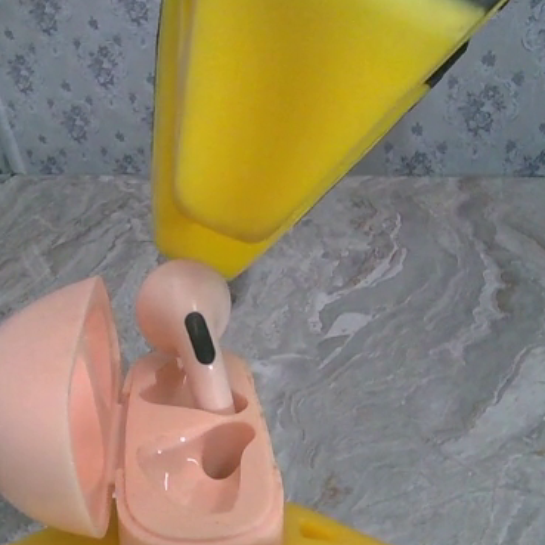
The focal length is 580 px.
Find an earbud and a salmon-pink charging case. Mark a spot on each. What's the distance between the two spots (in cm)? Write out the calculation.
Earbud: pixel (185, 303), depth ≈ 8.5 cm
Salmon-pink charging case: pixel (70, 442), depth ≈ 5.9 cm
Offset in the image plane ≈ 1.9 cm
Depth offset = 8.5 - 5.9 = 2.6 cm
Distance = √(offset in the image plane² + depth offset²) = √(1.9² + 2.6²) = 3.2 cm
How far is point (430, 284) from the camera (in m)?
0.41
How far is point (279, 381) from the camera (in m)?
0.36
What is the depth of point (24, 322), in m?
0.07
